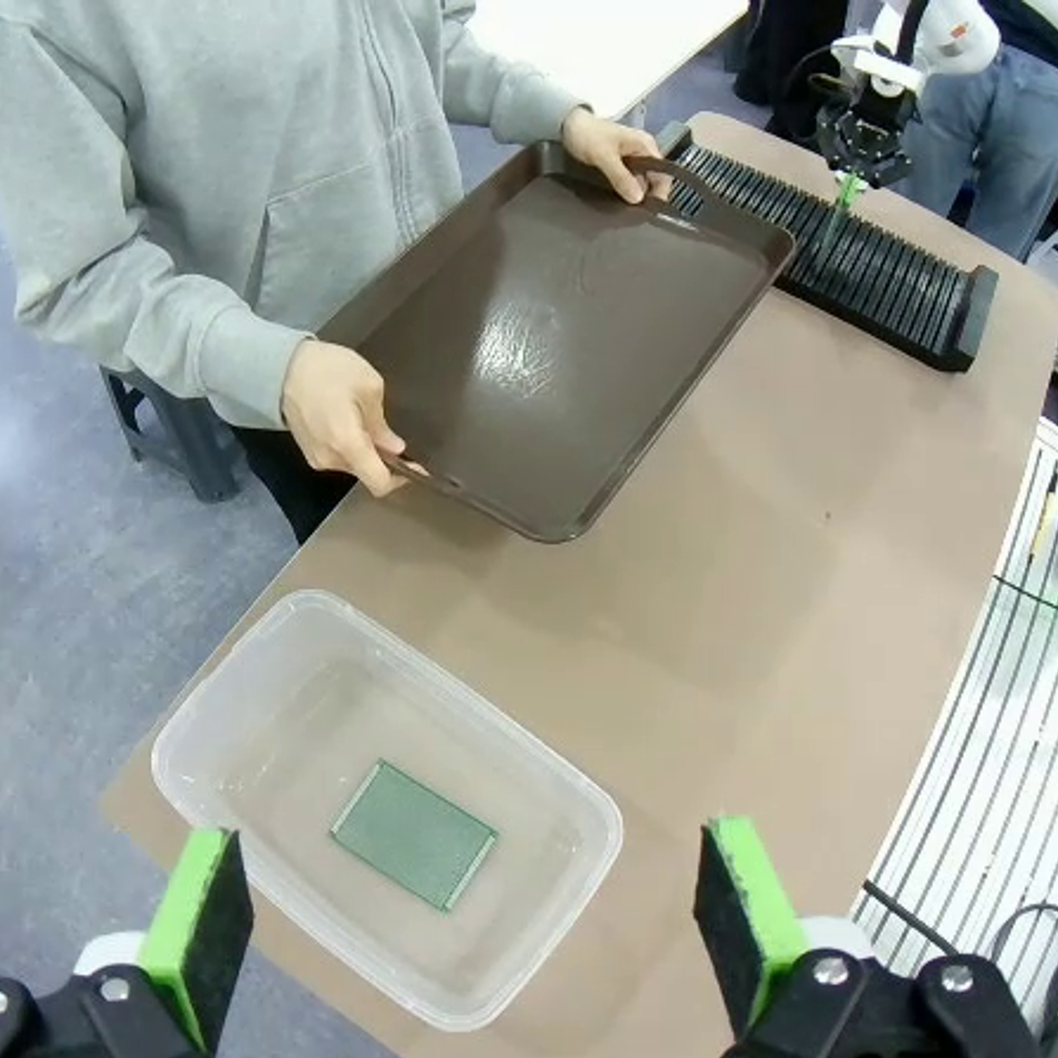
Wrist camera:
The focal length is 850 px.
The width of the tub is 21.2 cm.
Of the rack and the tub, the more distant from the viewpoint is the rack.
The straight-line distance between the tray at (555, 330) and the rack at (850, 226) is 54.5 cm.
